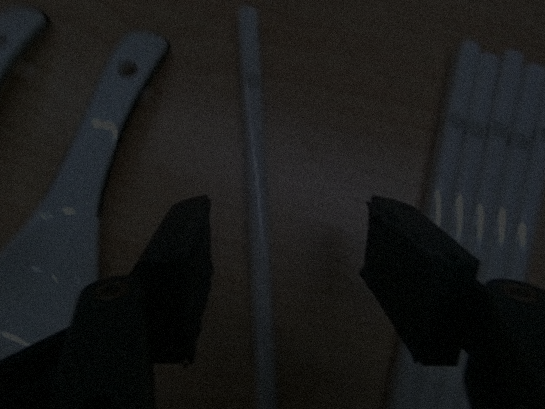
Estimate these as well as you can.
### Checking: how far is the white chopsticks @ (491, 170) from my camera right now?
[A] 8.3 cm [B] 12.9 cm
[B] 12.9 cm

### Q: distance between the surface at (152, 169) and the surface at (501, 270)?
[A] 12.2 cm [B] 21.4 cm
[A] 12.2 cm

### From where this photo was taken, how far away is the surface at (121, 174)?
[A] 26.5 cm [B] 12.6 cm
[B] 12.6 cm

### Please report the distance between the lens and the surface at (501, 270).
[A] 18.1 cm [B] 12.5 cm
[B] 12.5 cm

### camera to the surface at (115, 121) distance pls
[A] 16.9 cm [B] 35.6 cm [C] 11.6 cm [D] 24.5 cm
[C] 11.6 cm

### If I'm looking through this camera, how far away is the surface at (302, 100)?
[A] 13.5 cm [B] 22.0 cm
[A] 13.5 cm

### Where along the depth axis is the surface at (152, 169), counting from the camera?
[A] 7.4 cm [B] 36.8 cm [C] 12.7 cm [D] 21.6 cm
[C] 12.7 cm

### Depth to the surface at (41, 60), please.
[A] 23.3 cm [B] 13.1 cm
[B] 13.1 cm

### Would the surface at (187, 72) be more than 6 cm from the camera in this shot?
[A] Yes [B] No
[A] Yes

